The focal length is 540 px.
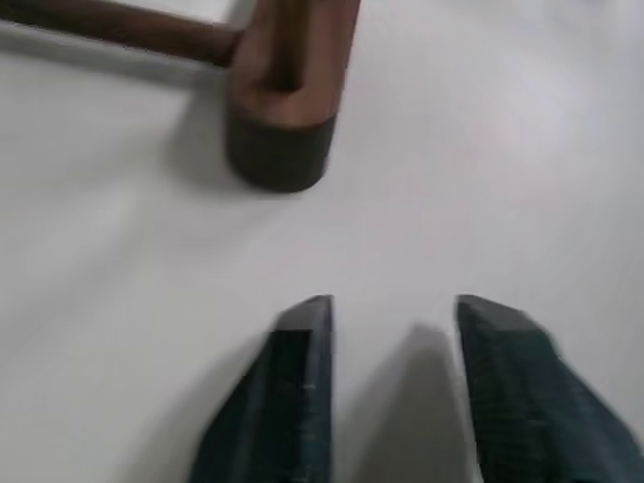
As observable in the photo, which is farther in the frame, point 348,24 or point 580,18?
point 580,18

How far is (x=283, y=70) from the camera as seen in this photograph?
0.347 ft

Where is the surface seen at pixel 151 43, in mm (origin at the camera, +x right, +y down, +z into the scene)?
(-39, -45, 127)

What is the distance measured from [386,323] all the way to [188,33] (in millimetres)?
77

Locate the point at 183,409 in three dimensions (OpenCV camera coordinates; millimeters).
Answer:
(-23, 28, 90)

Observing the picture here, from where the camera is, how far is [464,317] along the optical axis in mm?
93

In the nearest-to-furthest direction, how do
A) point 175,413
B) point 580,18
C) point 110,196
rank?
point 175,413 < point 110,196 < point 580,18

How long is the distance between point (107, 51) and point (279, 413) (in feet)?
0.358

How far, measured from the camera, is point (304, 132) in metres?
0.105

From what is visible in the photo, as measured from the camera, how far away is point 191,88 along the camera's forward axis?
13.4cm

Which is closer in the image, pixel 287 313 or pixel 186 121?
pixel 287 313

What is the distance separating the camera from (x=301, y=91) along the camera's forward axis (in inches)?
4.27

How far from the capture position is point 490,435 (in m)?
0.074

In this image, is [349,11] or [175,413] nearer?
[175,413]

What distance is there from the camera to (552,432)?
0.196 feet

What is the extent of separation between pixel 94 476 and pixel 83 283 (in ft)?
0.115

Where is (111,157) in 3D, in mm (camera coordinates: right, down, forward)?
(-45, -18, 119)

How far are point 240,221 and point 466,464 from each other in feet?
0.211

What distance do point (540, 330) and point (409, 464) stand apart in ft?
0.107

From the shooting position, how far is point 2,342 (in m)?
0.092

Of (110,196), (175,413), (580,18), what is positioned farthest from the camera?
(580,18)

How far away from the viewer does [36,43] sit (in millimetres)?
135

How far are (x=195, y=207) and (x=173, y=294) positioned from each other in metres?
0.021
